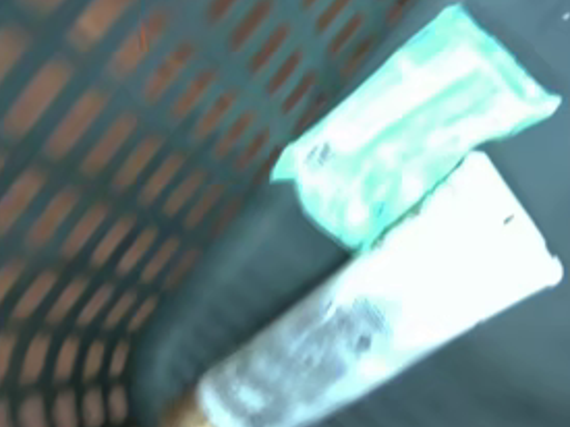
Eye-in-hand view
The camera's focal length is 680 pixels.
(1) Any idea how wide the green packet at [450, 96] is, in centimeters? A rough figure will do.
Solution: Roughly 7cm.
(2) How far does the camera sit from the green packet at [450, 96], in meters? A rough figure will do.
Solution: Its depth is about 0.34m.
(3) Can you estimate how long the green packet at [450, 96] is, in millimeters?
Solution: I make the green packet at [450, 96] about 128mm.
